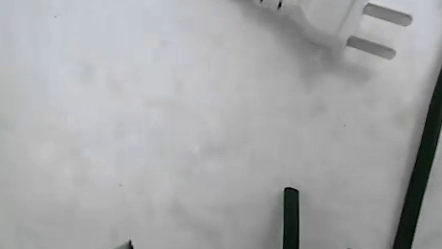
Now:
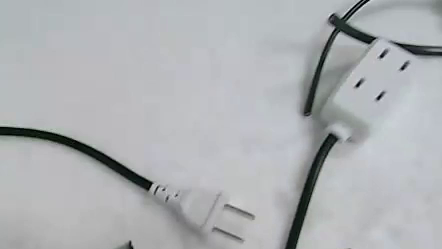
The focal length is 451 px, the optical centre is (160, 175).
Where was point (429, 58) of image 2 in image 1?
out of view
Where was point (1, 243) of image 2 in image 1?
[67, 79]
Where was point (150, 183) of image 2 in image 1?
out of view
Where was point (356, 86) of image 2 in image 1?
out of view
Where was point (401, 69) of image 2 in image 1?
out of view
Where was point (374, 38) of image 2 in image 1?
out of view
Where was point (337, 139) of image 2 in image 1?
out of view
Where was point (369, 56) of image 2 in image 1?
out of view
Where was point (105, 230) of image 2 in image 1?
[196, 55]
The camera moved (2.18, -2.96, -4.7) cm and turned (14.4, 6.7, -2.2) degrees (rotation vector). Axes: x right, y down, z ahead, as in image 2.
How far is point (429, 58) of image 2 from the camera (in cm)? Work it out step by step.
Match in image 1: out of view, so can't triangulate
Depth ≈ 25.7 cm
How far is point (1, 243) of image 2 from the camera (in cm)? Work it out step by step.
Match in image 1: (67, 79)
Lens distortion: small
With the camera's turn undone = (67, 79) rotated by (-14.4, -6.7, 2.2) degrees = (15, 188)
Disparity in y = 188 − 243 = -55 px
Pixels from centre = 188 − 175 = 13 px
Depth = (focal length × move down − pixels from centre × move ahead) / disparity = (451 × (-2.96) − 13 × (-4.7)) / (-55) = (-1334.96 − (-61.1)) / (-55) = -1273.86 / (-55) = 23.2 cm
